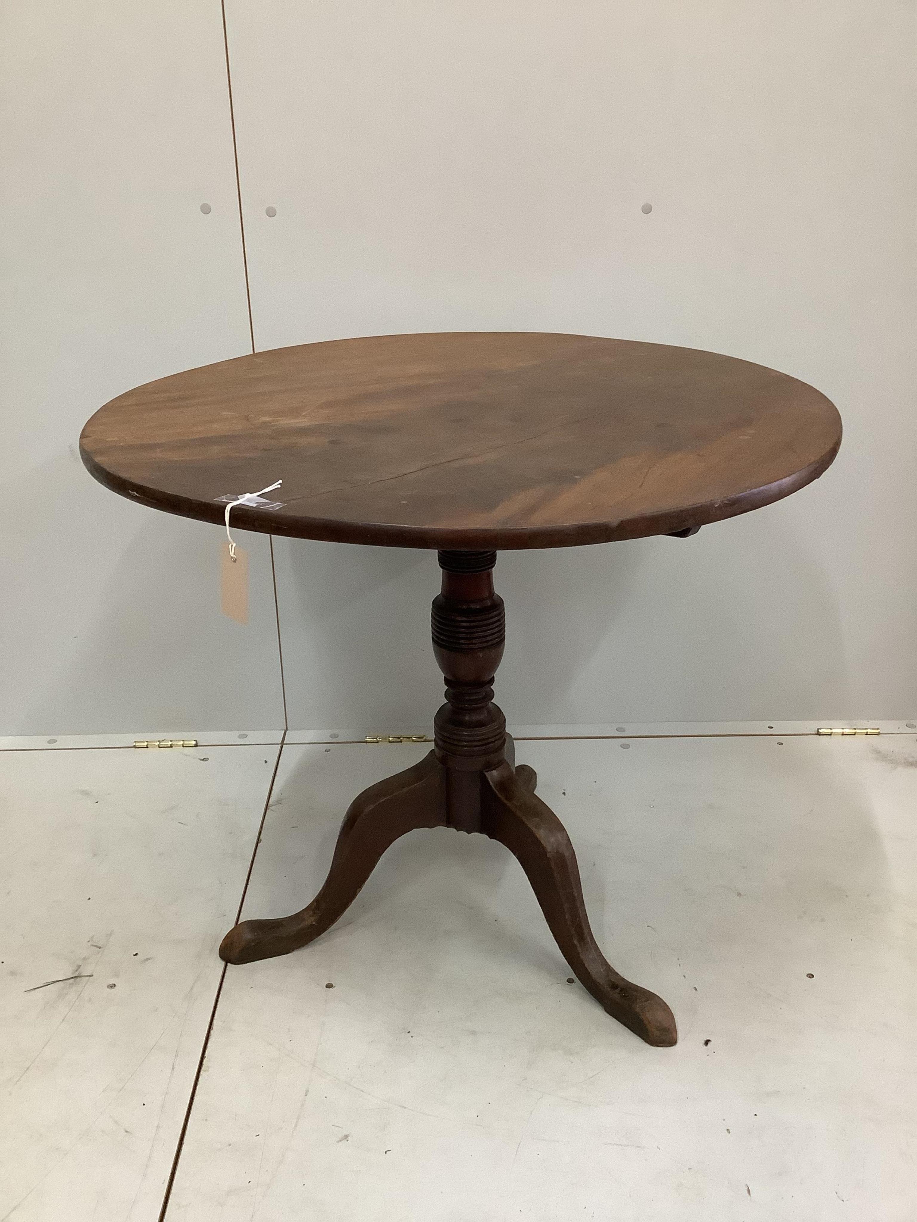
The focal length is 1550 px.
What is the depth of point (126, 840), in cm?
231.4
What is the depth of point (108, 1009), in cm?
195.9
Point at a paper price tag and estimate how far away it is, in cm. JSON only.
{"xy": [234, 583], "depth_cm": 158.8}
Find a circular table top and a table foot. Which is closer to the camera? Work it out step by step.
Circular table top: at (465, 441), depth ~ 165.6 cm
Table foot: at (566, 898), depth ~ 193.3 cm
Compare the depths: 165.6 < 193.3
Closer: circular table top
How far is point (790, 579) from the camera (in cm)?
250.5
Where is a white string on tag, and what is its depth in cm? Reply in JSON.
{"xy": [246, 501], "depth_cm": 149.0}
